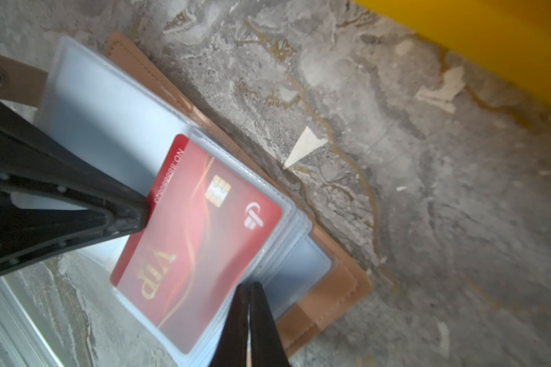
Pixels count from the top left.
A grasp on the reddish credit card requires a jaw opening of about 0.047 m.
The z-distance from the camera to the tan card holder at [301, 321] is 0.096 m.
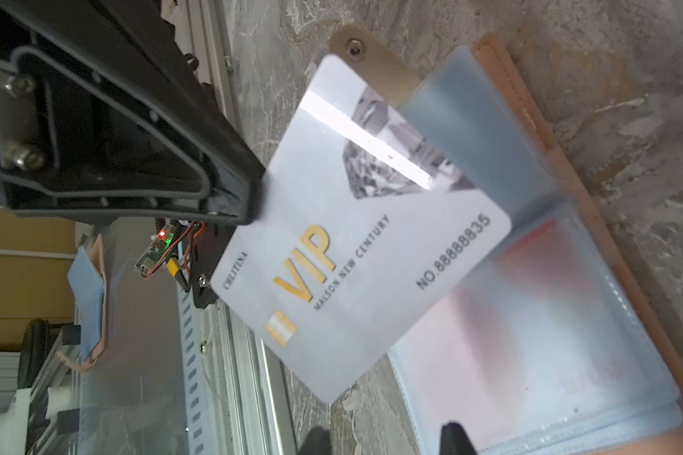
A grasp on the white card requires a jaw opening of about 0.051 m.
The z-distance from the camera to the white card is 0.099 m.
